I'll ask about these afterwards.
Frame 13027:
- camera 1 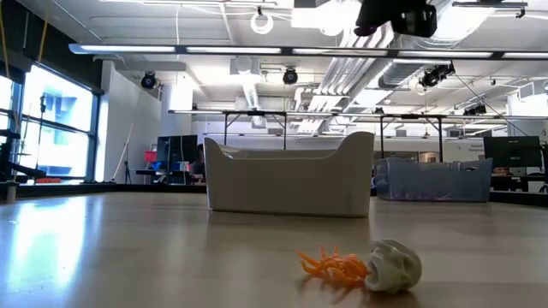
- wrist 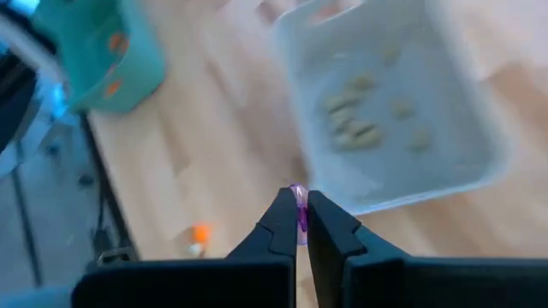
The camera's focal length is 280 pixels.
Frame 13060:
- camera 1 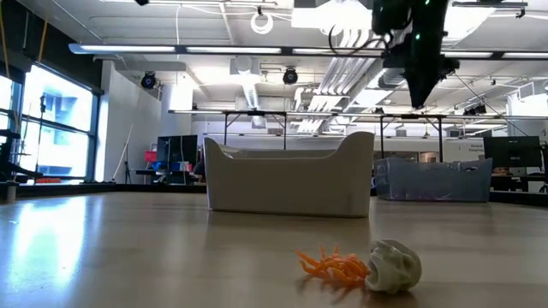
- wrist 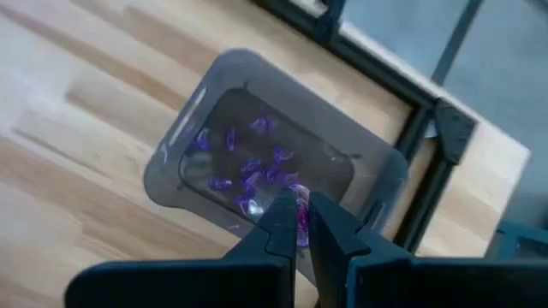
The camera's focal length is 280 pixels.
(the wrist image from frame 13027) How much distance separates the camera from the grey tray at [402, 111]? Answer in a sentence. The depth is 28.4 cm.
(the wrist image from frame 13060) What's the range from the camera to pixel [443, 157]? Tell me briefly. 33.5 cm.
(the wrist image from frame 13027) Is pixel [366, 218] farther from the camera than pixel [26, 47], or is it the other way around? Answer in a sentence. It would be pixel [26, 47].
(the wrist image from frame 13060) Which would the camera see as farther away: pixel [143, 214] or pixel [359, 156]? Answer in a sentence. That would be pixel [359, 156].
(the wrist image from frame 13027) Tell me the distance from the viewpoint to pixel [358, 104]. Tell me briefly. About 30.0 cm from the camera.
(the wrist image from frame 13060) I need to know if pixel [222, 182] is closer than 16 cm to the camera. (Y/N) N.
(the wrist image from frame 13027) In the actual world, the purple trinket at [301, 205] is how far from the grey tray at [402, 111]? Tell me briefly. 23.5 cm or so.
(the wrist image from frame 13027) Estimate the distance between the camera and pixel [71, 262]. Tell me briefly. 144.4 cm.
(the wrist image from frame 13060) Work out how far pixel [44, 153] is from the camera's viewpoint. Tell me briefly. Close to 26.3 cm.
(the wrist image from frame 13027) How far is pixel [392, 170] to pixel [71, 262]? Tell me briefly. Somewhere around 175.9 cm.
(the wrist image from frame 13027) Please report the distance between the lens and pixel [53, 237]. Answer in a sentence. It's about 152.7 cm away.
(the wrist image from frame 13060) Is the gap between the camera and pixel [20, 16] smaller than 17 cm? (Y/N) N.
